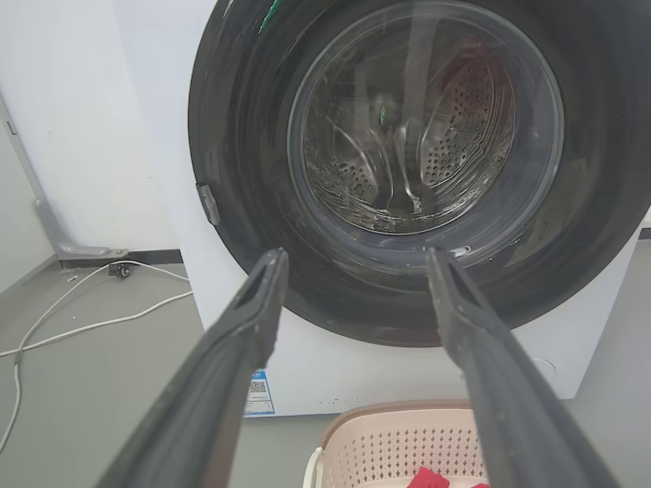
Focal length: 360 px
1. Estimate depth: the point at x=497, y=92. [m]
0.398
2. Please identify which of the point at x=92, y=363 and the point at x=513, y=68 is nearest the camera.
point at x=513, y=68
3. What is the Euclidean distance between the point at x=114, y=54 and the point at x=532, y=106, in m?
0.977
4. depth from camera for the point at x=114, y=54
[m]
0.917
